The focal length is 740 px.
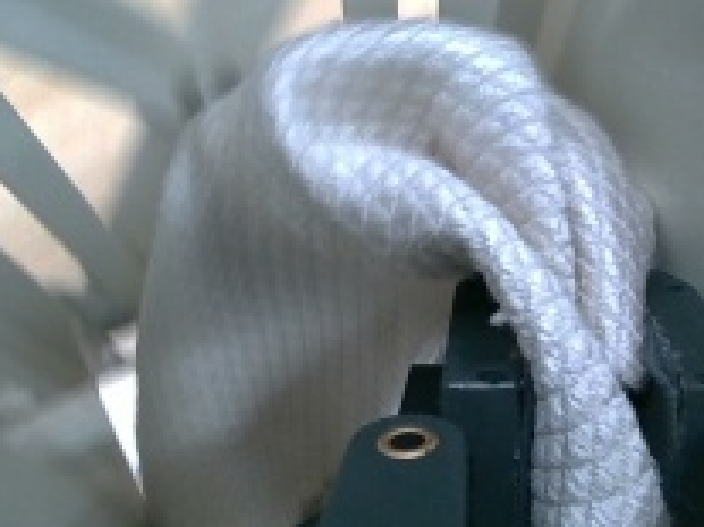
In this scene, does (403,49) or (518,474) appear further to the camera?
(403,49)

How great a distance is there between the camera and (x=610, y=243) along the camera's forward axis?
0.093 meters

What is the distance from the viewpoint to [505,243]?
8.8 centimetres

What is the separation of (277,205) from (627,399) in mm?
63

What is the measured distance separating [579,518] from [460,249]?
0.120 feet

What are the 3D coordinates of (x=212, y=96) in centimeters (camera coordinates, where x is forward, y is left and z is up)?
(14.5, 2.5, 3.1)

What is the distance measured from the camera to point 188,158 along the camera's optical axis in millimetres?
134

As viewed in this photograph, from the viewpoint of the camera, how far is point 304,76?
0.118m

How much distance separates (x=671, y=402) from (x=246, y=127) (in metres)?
0.079

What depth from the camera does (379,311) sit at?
0.115 meters

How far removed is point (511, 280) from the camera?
3.36 inches

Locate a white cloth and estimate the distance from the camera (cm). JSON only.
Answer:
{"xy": [423, 134], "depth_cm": 10.9}

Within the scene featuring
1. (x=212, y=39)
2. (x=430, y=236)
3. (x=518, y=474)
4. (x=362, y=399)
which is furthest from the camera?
(x=212, y=39)

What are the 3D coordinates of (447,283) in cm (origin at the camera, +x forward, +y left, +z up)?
(10.8, -1.4, -0.3)

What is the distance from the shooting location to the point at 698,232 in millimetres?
103

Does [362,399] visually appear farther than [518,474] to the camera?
Yes

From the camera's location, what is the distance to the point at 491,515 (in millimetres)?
75

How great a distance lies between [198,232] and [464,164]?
0.161 ft
